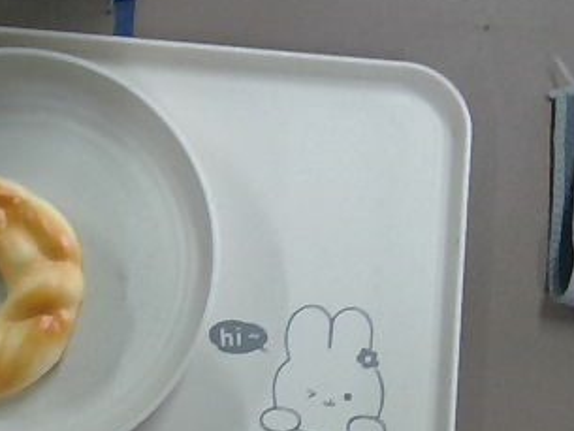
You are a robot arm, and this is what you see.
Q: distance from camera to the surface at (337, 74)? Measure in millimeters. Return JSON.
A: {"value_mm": 453}
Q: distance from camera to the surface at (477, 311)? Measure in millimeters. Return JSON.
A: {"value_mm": 435}
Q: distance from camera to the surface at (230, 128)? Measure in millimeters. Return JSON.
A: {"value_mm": 444}
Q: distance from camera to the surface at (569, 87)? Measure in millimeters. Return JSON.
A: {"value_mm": 462}
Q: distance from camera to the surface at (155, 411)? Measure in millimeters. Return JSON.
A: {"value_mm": 410}
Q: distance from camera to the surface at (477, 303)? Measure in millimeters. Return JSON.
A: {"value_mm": 436}
